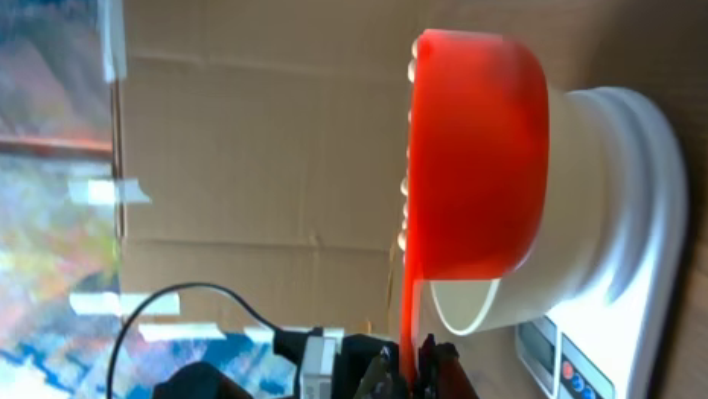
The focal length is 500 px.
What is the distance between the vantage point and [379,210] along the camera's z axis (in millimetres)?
1115

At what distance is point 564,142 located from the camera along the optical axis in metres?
0.238

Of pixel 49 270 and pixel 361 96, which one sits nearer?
pixel 361 96

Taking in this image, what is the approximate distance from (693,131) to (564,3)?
195 millimetres

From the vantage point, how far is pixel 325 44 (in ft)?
3.398

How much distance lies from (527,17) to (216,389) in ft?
1.412

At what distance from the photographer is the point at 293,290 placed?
3.756ft

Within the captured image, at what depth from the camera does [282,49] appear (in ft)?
3.394

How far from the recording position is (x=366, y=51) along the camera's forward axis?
1043 millimetres

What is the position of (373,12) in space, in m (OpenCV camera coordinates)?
(0.044, -0.384, 1.029)

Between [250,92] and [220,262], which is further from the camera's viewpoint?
[220,262]

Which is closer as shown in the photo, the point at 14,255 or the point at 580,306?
the point at 580,306

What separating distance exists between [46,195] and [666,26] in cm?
118.1

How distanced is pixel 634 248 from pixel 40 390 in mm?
1353

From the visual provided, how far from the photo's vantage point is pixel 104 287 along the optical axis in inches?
45.11

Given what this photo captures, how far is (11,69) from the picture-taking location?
3.465ft

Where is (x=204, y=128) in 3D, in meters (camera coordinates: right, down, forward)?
(-0.306, -0.146, 1.064)

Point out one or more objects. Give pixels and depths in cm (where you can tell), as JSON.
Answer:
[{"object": "scoop", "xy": [480, 157]}, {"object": "bowl", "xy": [586, 204], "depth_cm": 23.5}, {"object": "cardboard wall", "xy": [255, 125], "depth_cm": 106.4}]
